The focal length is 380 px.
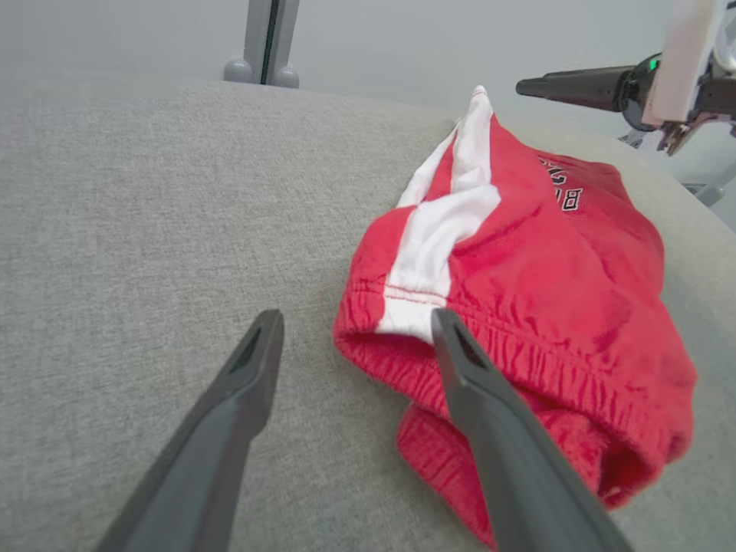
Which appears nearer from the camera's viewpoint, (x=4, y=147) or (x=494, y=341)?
(x=494, y=341)

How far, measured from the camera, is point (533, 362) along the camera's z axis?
12.3cm

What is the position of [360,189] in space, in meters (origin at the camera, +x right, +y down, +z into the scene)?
(-0.004, -0.053, 0.232)

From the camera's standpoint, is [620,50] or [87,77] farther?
[620,50]

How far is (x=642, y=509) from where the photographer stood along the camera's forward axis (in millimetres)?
159

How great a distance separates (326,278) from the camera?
0.573ft

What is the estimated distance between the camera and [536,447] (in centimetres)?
6.4

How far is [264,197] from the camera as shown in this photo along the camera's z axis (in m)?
0.195

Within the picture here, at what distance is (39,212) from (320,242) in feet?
0.377

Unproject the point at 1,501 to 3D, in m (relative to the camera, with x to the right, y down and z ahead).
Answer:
(-0.095, 0.058, 0.089)

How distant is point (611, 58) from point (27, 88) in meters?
1.008

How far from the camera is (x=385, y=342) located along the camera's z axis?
122 millimetres

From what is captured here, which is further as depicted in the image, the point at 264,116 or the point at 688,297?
the point at 688,297

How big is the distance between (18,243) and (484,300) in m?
0.170

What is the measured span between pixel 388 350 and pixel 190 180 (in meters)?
0.133

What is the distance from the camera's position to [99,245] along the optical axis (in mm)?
144

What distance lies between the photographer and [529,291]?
0.141 meters

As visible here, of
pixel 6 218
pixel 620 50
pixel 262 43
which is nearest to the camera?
pixel 6 218

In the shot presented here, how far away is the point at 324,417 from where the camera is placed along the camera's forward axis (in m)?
0.134

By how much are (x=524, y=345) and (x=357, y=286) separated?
6.0 centimetres

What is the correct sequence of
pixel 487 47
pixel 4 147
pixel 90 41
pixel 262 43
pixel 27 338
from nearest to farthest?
pixel 27 338 → pixel 4 147 → pixel 90 41 → pixel 262 43 → pixel 487 47

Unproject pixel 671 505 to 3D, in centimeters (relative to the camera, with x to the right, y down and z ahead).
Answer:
(14.4, 10.9, 16.6)
